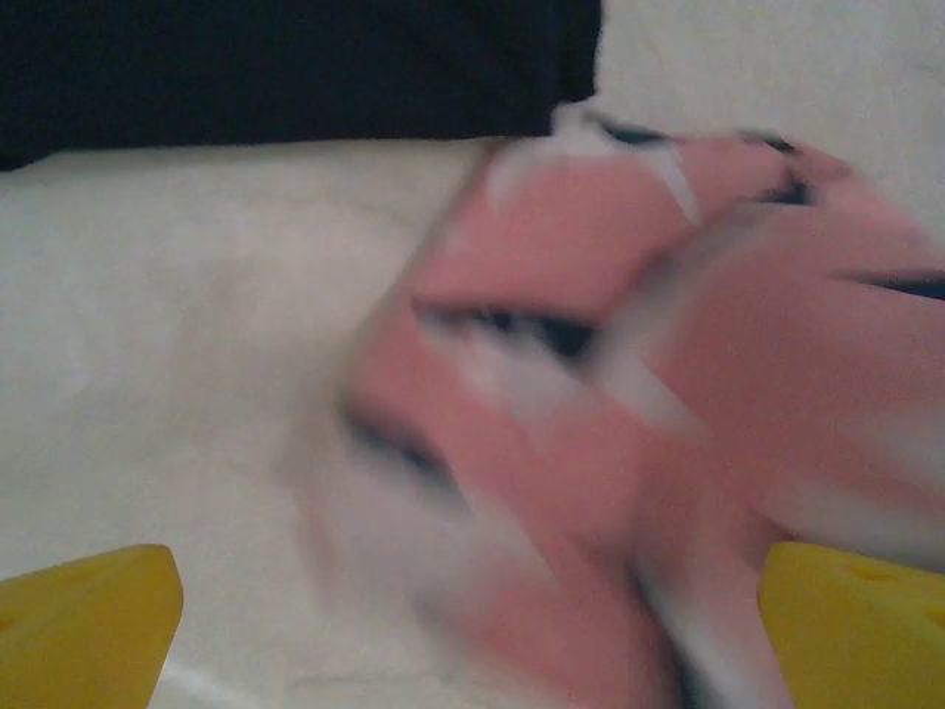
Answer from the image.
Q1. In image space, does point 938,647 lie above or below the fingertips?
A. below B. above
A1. A

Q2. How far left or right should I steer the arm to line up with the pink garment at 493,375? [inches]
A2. right by 0.5 inches

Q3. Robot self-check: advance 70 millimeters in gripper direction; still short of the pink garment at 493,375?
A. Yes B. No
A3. A

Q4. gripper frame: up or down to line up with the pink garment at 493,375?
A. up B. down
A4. B

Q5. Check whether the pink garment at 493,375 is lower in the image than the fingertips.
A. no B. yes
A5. A

